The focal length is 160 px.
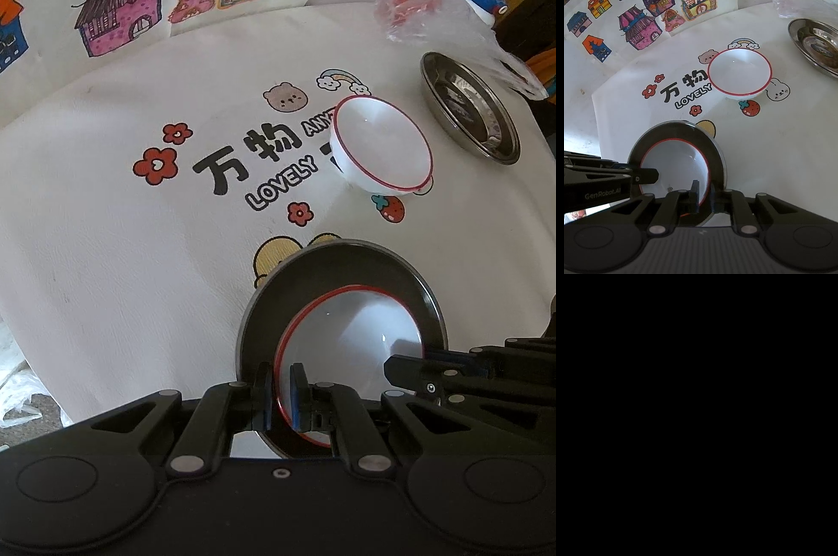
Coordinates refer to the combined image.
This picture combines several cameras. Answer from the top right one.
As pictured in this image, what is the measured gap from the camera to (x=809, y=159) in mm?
164

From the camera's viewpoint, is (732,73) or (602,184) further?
(732,73)

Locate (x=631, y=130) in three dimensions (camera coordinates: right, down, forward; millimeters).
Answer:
(-121, -12, 253)

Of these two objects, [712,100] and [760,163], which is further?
[712,100]

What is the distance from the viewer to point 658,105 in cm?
25.1

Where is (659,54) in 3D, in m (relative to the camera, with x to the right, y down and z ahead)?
(-0.089, -0.177, 0.294)

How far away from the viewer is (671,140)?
156 millimetres

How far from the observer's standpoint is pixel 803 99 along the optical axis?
7.41 inches

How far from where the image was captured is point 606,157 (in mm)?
256

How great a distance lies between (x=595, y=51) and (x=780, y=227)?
15.67 inches

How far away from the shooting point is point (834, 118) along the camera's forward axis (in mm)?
166

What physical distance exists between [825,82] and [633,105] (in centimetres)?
34.0

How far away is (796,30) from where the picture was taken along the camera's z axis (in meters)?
0.194

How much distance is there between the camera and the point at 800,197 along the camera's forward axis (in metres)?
0.153

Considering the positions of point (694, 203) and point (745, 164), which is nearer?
point (694, 203)

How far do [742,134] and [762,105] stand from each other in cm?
5.4

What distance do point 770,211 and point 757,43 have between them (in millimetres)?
282
